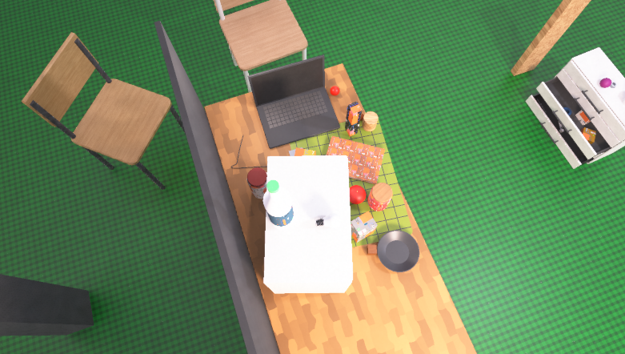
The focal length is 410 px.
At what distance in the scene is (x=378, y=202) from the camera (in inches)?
61.32

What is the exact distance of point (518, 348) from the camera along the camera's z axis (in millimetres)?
2290

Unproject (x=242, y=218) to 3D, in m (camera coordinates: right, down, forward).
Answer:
(-0.278, 0.165, 1.647)

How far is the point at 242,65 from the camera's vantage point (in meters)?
2.417

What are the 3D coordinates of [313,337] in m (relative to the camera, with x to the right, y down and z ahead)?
(0.003, 0.581, 1.488)

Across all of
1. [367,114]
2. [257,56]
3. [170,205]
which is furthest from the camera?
[170,205]

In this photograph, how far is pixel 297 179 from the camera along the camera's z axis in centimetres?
133.5

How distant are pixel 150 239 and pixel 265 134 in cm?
123.1

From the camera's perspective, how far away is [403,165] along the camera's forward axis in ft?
8.803

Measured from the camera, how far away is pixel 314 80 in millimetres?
1785

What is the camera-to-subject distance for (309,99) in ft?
5.980

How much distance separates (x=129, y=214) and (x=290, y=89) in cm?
145.5

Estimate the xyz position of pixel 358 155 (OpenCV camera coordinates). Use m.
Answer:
(0.193, -0.088, 1.717)

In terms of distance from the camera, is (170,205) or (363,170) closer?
(363,170)

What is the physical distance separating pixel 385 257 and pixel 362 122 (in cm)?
58.7

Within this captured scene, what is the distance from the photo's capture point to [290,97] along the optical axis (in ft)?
6.000

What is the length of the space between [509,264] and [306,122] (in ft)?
5.126

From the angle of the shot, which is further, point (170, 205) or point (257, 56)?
point (170, 205)

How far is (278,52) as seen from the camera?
2.447m

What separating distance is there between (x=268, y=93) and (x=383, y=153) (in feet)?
1.805

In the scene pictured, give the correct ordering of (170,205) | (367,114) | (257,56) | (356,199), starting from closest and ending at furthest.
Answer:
(356,199)
(367,114)
(257,56)
(170,205)

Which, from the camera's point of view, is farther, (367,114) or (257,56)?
(257,56)

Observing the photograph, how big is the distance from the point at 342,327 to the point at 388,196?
0.509 meters
